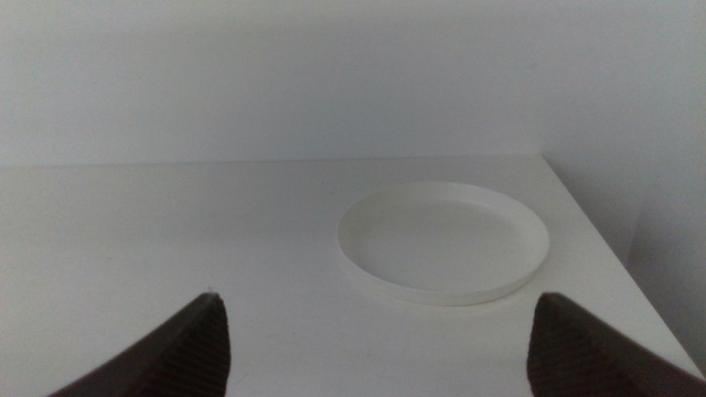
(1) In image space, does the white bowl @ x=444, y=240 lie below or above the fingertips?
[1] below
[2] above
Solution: [2] above
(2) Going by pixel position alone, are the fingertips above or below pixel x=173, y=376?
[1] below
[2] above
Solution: [2] above
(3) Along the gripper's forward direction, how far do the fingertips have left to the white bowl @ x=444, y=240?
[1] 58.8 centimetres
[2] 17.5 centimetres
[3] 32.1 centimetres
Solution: [3] 32.1 centimetres
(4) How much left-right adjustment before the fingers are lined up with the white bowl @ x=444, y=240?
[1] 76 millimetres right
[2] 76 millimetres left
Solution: [1] 76 millimetres right
